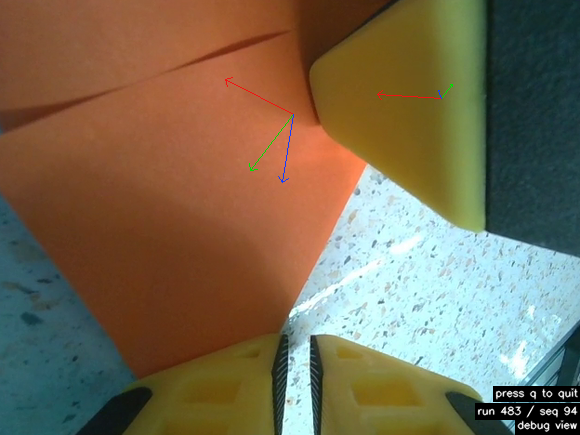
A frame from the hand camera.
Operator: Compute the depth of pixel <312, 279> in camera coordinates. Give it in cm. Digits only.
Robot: 9.3
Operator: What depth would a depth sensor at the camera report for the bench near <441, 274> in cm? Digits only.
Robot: 12.9
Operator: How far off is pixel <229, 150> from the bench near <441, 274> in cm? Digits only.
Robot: 9.5
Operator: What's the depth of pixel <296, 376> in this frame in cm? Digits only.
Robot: 10.2
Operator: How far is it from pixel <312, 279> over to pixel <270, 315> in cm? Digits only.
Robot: 1.4
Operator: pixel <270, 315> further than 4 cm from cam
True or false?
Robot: true
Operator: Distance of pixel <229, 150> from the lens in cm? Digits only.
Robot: 6.9
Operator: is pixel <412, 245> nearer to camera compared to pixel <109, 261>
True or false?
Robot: false
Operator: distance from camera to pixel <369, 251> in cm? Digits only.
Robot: 10.2
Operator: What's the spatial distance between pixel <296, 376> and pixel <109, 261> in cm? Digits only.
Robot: 6.4
